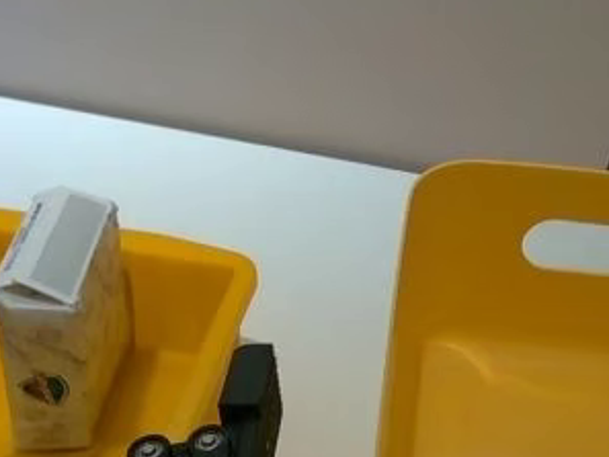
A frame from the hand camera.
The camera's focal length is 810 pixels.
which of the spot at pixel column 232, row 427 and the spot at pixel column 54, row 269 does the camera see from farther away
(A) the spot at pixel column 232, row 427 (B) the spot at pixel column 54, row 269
(B)

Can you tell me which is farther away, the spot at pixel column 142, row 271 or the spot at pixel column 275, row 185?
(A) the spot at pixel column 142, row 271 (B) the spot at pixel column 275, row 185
(B)

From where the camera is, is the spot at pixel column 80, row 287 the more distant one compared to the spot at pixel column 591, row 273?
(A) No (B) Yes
(A)

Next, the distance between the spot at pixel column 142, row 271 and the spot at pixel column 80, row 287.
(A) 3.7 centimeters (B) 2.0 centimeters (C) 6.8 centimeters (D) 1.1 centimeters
(C)

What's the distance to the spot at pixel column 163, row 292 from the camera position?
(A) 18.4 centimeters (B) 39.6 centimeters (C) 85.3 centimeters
(B)

